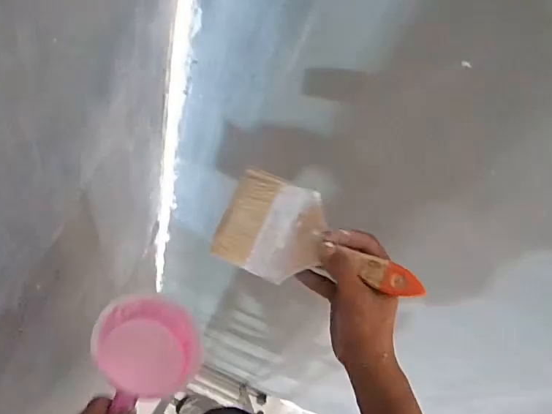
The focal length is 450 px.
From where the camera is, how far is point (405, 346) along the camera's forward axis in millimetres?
1075

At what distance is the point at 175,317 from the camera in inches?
23.32

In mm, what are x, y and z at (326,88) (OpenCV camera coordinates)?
(72, -160, 597)

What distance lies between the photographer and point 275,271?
44.6 cm

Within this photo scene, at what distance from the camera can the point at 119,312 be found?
0.555 metres

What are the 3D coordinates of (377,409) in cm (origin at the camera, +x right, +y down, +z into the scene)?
(10.5, 19.4, 40.0)

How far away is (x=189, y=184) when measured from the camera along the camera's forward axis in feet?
3.012

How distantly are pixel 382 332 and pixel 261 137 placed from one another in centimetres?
40.3

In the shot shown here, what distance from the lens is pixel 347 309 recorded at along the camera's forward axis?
16.00 inches

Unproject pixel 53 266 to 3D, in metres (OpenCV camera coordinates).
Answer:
(-0.298, 0.082, 0.554)

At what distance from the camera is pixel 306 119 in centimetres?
64.8

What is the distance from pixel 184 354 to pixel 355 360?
0.281m

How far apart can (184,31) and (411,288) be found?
1.488 ft

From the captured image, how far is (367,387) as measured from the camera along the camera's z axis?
405mm

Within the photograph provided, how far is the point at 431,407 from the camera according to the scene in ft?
4.429
